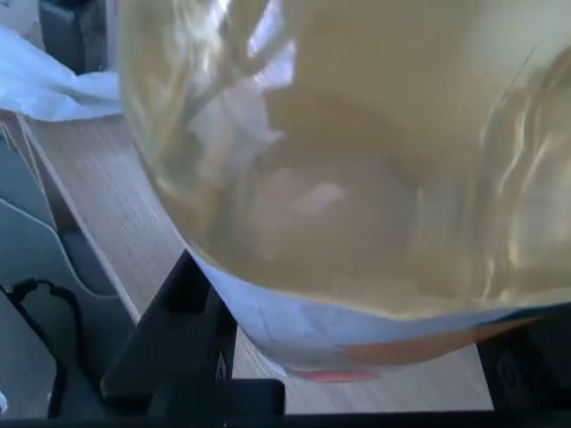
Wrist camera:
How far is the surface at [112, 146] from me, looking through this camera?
About 0.43 metres.

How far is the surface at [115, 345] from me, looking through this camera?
About 0.95 metres.

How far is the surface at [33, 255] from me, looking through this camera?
About 1.01 metres.

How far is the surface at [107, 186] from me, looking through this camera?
About 0.41 metres.

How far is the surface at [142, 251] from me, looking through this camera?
About 0.38 metres.

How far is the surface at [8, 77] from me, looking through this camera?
About 0.38 metres.

